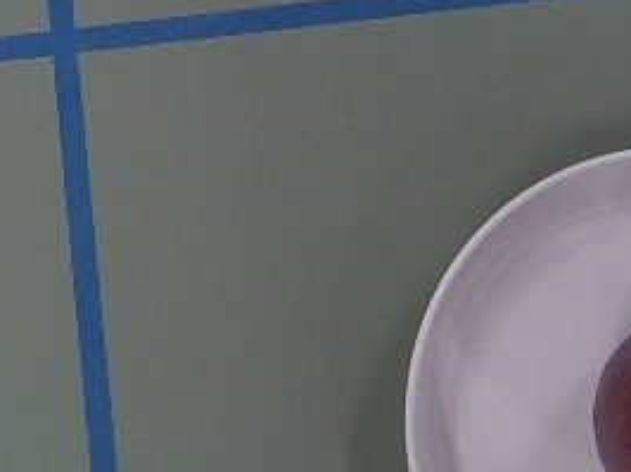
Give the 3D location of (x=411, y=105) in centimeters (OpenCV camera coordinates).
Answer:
(3.8, -5.2, 44.1)

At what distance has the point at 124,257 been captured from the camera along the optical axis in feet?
1.419

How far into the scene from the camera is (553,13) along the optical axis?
445mm

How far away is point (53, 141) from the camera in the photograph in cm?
43.2

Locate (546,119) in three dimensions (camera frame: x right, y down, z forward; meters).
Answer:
(0.091, -0.046, 0.444)

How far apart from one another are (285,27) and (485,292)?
0.424 feet

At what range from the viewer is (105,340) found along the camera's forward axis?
43.1 cm

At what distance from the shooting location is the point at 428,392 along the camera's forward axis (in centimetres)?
42.3

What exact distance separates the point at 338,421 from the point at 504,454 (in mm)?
63

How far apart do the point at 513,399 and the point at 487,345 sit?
2.2cm

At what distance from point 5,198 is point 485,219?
189 mm

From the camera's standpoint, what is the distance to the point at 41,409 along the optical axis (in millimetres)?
429

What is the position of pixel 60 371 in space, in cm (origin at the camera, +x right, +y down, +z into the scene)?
(-9.9, 5.3, 43.0)

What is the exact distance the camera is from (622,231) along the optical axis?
0.439 meters

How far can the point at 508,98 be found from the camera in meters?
0.443

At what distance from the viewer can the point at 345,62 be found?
1.441 feet
